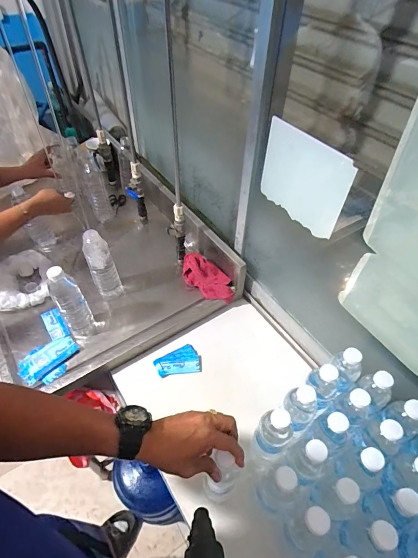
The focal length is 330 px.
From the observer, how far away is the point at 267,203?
0.738 m

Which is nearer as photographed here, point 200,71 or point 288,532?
point 288,532

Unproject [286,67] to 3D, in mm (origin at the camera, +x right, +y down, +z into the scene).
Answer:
(141, -381, 594)

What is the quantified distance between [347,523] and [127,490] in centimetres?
75.8

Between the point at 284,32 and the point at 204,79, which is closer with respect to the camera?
the point at 284,32

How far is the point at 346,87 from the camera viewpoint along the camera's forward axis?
740mm

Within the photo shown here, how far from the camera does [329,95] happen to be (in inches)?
29.88

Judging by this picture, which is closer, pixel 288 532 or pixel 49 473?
pixel 288 532

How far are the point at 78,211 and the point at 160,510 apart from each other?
37.74 inches

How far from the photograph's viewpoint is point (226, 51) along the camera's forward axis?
0.960 metres

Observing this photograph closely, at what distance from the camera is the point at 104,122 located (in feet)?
4.335

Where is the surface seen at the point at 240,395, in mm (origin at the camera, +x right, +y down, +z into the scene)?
(73, 271, 767)

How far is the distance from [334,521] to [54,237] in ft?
3.216

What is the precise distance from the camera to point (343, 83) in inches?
28.81

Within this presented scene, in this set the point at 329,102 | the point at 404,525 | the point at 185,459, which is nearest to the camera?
the point at 185,459

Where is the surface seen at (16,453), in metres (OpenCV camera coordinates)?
(-0.239, 0.216, 0.409)

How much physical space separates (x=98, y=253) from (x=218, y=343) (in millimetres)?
375

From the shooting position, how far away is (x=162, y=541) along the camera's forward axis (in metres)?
1.200

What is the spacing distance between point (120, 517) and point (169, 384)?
824mm

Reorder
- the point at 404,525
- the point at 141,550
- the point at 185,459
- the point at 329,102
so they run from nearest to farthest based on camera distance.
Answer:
the point at 185,459 < the point at 404,525 < the point at 329,102 < the point at 141,550

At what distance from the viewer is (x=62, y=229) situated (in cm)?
107.8

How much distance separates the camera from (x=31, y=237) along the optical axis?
982 millimetres

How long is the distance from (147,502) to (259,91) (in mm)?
1140
